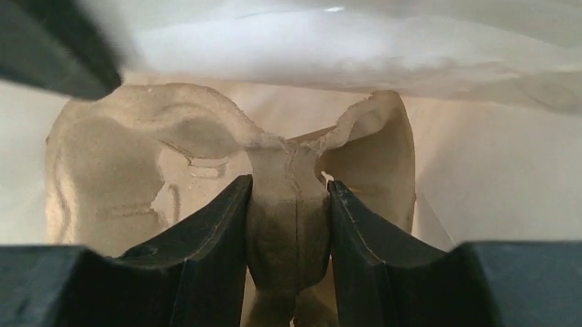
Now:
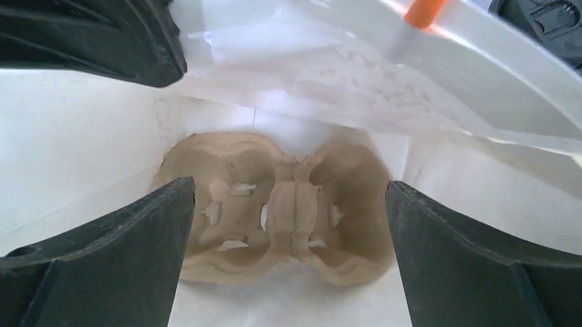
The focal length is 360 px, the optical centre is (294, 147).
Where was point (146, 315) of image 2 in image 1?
on the gripper
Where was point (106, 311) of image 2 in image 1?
on the gripper
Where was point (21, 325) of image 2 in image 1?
on the gripper
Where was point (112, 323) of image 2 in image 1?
on the gripper
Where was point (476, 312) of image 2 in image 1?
on the gripper
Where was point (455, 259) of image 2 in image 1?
on the gripper
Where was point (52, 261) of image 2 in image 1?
on the gripper
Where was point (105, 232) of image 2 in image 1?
on the gripper
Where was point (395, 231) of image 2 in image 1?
on the gripper
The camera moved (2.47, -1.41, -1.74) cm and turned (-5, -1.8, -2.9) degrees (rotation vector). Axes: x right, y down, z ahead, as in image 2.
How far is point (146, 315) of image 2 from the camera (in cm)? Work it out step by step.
Match in image 1: it moves with the camera, so can't triangulate
Estimated depth ≈ 10.3 cm
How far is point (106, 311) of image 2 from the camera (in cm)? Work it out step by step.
Match in image 1: it moves with the camera, so can't triangulate
Estimated depth ≈ 8.2 cm
